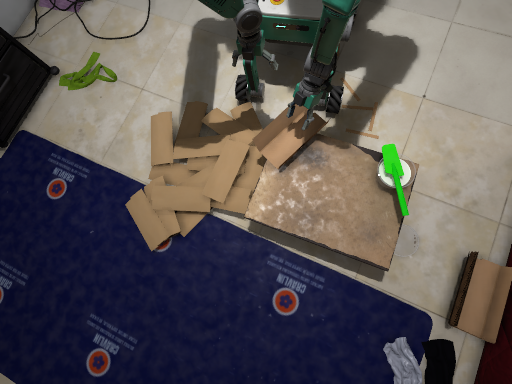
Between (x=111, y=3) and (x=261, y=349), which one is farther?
(x=111, y=3)

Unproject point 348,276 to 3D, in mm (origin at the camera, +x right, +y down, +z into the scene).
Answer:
(347, 317, 1082)

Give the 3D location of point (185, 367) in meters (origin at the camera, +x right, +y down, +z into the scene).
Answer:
(-0.262, 0.652, 1.073)

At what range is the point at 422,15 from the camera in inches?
51.34

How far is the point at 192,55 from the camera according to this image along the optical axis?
139.7 cm

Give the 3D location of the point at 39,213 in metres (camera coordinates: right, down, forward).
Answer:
(-0.967, 0.096, 1.290)

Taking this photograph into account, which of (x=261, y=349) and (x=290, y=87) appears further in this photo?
(x=290, y=87)

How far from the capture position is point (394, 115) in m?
1.210

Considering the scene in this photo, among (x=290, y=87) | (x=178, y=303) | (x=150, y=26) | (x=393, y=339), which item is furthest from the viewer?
(x=150, y=26)

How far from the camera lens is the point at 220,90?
1.334m

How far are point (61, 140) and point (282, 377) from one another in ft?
4.608

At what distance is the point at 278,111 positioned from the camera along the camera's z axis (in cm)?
127.6

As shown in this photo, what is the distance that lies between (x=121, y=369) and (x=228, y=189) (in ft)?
2.609

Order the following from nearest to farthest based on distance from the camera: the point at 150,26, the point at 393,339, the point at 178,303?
the point at 393,339
the point at 178,303
the point at 150,26

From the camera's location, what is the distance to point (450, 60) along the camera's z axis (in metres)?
1.238

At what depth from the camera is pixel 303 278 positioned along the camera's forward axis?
43.24 inches

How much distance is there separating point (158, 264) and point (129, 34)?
3.817 ft

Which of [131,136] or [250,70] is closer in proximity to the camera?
[250,70]

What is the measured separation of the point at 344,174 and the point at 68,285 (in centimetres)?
119.3

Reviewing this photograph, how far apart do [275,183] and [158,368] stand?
2.689ft

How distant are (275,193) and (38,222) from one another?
3.514ft

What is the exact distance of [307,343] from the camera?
3.429 ft

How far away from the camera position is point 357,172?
1019 millimetres
